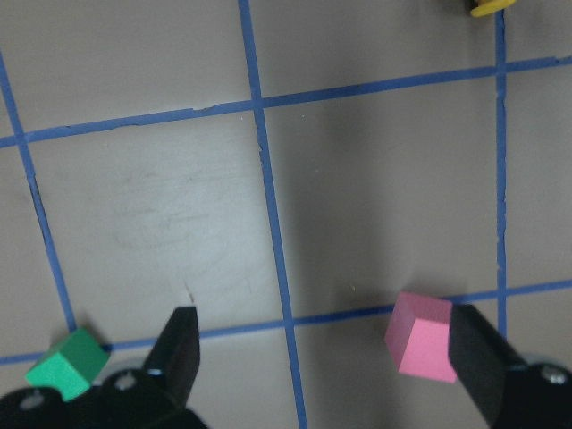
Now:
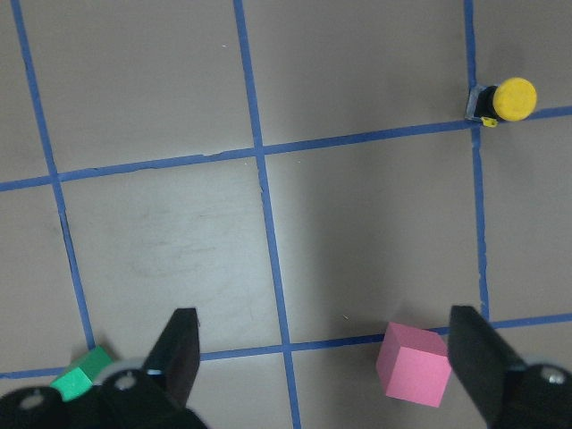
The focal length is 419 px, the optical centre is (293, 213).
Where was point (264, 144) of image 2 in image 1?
[264, 95]
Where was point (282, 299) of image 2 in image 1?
[285, 271]
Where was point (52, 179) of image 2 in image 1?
[17, 139]
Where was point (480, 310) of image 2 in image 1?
[498, 277]
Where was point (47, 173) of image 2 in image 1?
[12, 133]
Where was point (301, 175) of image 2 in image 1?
[305, 131]
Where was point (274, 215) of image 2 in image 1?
[275, 177]
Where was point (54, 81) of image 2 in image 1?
[13, 22]
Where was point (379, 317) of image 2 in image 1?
[389, 287]
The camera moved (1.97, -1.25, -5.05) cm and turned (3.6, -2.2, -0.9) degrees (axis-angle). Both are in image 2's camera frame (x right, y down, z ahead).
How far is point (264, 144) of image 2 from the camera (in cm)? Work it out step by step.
Same point in image 1: (264, 95)
Lens distortion: small
Without the rotation = (264, 95) rotated by (-3.6, 2.2, 0.9) degrees = (282, 123)
Disparity in y = 123 - 144 = -21 px
Pixels from centre = 123 - 213 = -90 px
Depth = (focal length * move down - pixels from centre * move ahead) / disparity = (419 * (-1.25) - (-90) * (-5.05)) / (-21) = (-523.75 - 454.5) / (-21) = -978.25 / (-21) = 46.6 cm
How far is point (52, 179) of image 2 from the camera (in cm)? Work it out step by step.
Same point in image 1: (17, 139)
Lens distortion: small
Without the rotation = (17, 139) rotated by (-3.6, 2.2, 0.9) degrees = (43, 163)
Disparity in y = 163 - 179 = -16 px
Pixels from centre = 163 - 213 = -50 px
Depth = (focal length * move down - pixels from centre * move ahead) / disparity = (419 * (-1.25) - (-50) * (-5.05)) / (-16) = (-523.75 - 252.5) / (-16) = -776.25 / (-16) = 48.5 cm
